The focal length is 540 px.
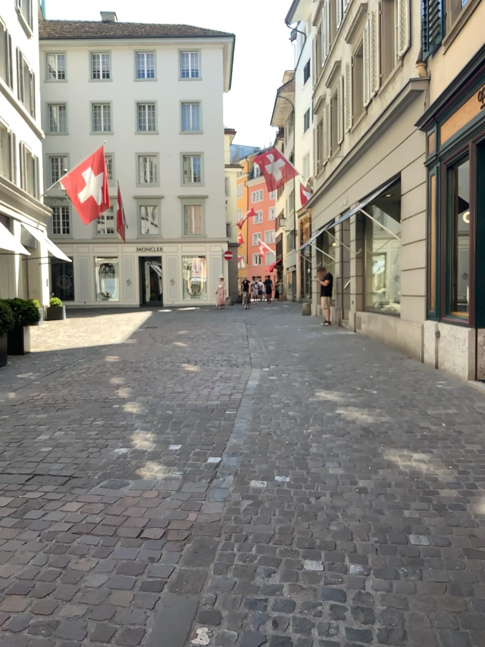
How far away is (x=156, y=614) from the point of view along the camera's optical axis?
6.75 feet

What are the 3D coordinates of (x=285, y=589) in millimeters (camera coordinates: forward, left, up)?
(2217, -171, -1091)

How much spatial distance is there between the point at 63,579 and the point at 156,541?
1.52 ft

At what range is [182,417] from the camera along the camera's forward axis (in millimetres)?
4871

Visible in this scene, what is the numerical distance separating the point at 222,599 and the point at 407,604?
2.36 ft

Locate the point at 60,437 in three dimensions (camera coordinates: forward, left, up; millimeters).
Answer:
(4312, 1452, -918)

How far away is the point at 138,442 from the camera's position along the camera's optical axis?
4137 millimetres

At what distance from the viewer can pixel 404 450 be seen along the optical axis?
3926mm

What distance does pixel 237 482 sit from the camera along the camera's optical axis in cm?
334

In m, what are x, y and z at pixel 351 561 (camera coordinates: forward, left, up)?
(2.42, -0.48, -1.07)

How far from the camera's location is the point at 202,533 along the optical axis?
2678 millimetres

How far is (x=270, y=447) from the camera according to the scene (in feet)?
13.2

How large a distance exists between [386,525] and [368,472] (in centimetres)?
75

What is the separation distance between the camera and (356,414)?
16.1 ft

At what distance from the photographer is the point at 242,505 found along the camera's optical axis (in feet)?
9.85

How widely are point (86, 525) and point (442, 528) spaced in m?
1.80
